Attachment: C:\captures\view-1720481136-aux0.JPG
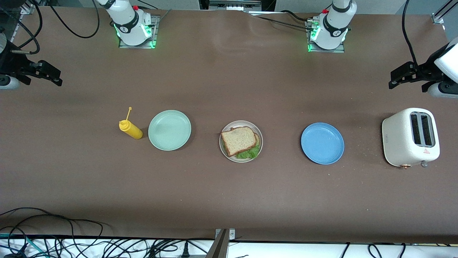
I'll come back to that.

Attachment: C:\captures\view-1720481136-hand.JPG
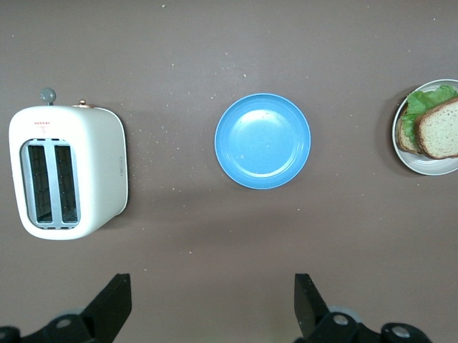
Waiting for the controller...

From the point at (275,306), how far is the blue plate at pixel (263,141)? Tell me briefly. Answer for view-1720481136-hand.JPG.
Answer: Roughly 401 millimetres in a straight line.
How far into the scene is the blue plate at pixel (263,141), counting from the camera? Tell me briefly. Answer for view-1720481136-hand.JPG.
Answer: Somewhere near 590 millimetres.
